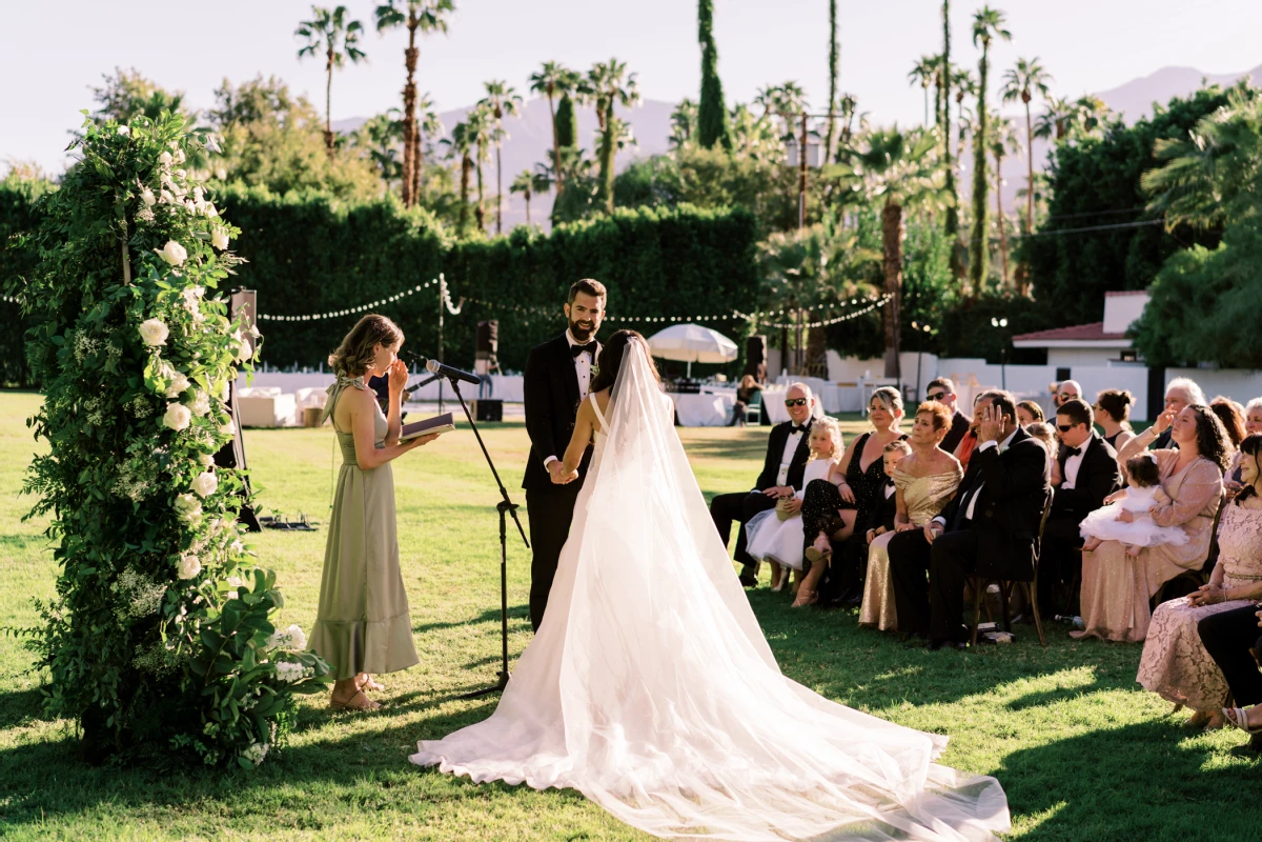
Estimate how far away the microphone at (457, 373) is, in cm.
538.3
